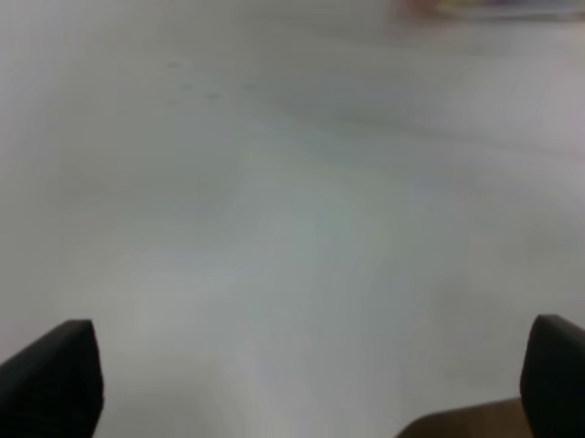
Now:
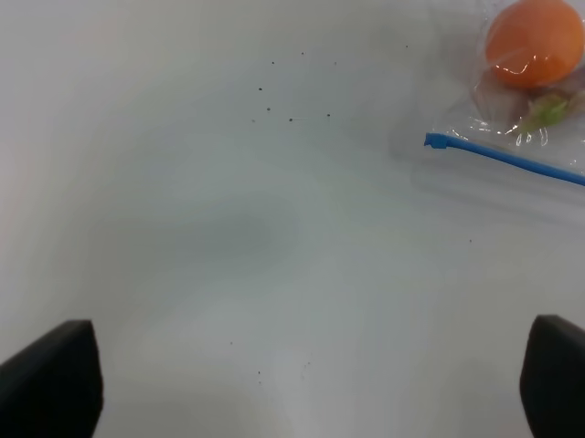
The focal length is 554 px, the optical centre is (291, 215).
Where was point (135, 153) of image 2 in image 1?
[37, 186]
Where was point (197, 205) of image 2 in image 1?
[114, 234]
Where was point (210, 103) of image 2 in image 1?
[113, 121]
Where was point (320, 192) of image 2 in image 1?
[243, 204]
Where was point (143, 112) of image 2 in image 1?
[39, 139]
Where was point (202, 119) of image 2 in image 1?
[106, 139]
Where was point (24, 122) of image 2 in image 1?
out of view
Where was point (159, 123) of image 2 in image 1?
[59, 149]
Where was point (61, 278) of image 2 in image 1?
out of view
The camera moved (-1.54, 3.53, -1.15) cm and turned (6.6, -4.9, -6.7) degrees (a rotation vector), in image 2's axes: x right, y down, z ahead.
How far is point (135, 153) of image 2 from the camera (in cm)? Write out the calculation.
Same point in image 1: (37, 186)
Lens distortion: small
Corrected for the turn = (37, 186) rotated by (-6.6, 4.9, 6.7) degrees = (94, 224)
Disparity in y = 224 − 153 = 71 px
Pixels from centre = 224 − 215 = 9 px
Depth = (focal length × move down − pixels from centre × move ahead) ÷ disparity = (554 × 3.53 − 9 × (-1.15)) ÷ 71 = (1955.62 − (-10.35)) ÷ 71 = 1965.97 ÷ 71 = 27.7 cm
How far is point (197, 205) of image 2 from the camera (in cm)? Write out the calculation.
Same point in image 1: (114, 234)
Lens distortion: small
Corrected for the turn = (114, 234) rotated by (-6.6, 4.9, 6.7) degrees = (159, 279)
Disparity in y = 279 − 205 = 74 px
Pixels from centre = 279 − 215 = 64 px
Depth = (focal length × move down − pixels from centre × move ahead) ÷ disparity = (554 × 3.53 − 64 × (-1.15)) ÷ 74 = (1955.62 − (-73.6)) ÷ 74 = 2029.22 ÷ 74 = 27.4 cm
